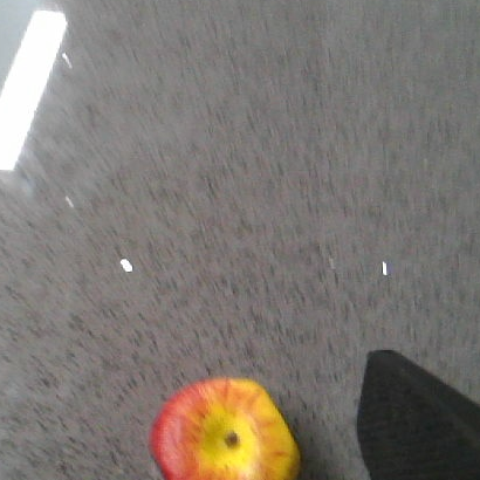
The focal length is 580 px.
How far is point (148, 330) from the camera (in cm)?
36.3
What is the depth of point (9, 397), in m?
0.34
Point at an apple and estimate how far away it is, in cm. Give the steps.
Pixel: (224, 450)
Endpoints: (165, 479), (285, 422)
Size in pixels = sqrt((285 - 165)**2 + (479 - 422)**2) = 133 px
Physical size ~ 6.1 cm
Distance = focal length * physical size / size in pixels = 580 * 6.1 / 133 = 26.6 cm
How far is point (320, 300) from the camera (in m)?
0.38
